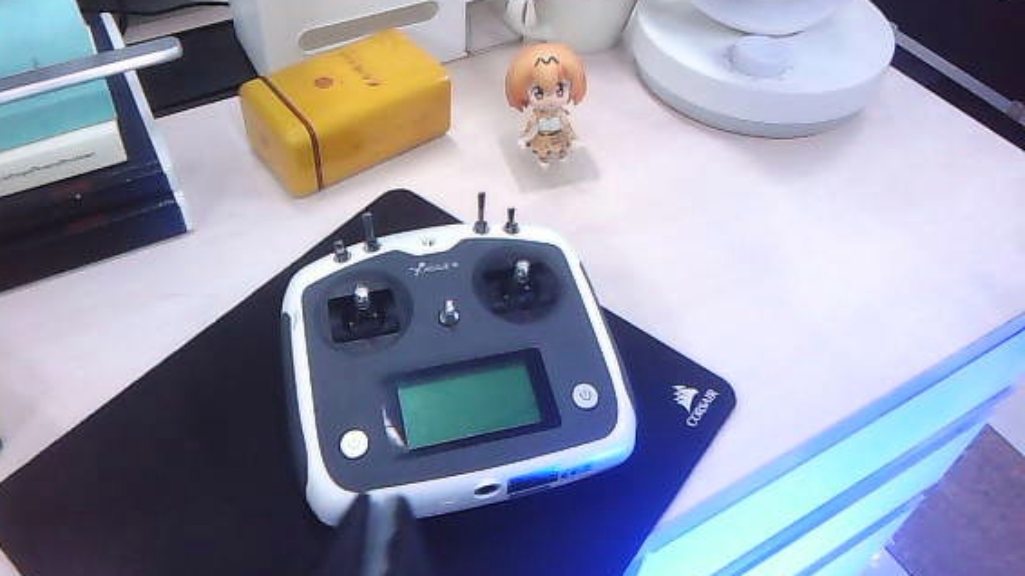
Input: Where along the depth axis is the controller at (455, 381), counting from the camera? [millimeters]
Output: That's 421 mm.
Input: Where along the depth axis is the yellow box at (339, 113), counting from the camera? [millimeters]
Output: That's 570 mm.
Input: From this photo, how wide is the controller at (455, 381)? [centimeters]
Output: roughly 17.1 cm
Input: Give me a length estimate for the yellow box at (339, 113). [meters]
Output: It measures roughly 0.154 m.
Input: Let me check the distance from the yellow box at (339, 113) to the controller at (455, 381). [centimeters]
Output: That's roughly 22.7 cm.
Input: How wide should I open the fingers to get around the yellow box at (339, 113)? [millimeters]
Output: I'd put it at 90 mm.
